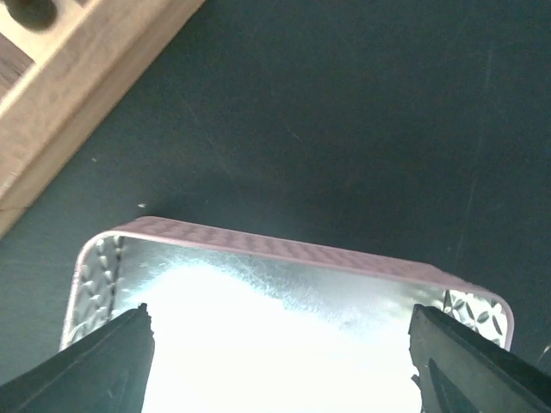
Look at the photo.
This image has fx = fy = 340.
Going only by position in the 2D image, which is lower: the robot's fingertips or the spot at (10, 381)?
The spot at (10, 381).
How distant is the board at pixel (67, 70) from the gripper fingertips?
130 millimeters.
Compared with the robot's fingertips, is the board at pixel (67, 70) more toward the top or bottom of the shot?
Top.
